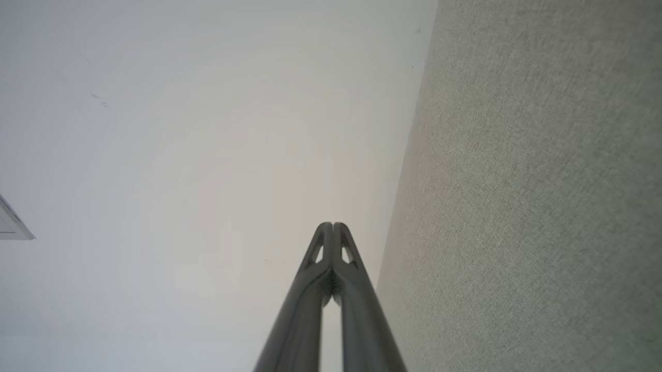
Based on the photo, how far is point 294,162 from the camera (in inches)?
23.87

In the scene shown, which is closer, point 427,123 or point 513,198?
point 513,198

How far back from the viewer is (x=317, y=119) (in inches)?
22.57

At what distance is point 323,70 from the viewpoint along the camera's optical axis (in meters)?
0.535

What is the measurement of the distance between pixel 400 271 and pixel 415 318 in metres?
0.073

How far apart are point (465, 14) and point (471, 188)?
0.151 meters

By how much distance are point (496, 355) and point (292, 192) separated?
0.522 meters

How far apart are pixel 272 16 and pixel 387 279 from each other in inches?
21.28

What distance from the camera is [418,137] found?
32.8 centimetres

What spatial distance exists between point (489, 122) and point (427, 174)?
0.347 ft

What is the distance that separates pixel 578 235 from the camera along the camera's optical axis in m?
0.120

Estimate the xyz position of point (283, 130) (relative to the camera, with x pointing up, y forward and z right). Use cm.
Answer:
(16.6, 57.6, -10.9)

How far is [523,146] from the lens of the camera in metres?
0.152

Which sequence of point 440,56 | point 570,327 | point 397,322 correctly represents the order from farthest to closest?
point 397,322 → point 440,56 → point 570,327

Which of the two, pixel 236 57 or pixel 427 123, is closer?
pixel 427 123

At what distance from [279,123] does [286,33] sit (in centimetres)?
17.4

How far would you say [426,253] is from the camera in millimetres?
281

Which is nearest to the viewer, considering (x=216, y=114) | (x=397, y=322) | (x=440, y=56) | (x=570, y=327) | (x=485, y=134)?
(x=570, y=327)

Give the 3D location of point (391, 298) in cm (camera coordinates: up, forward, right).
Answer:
(-15.6, 41.9, 9.8)

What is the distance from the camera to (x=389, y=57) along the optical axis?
529 millimetres

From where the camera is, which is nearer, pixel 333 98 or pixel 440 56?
pixel 440 56

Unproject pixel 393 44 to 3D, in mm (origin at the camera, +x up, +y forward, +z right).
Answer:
(327, 517, 127)

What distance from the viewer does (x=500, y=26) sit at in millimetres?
169
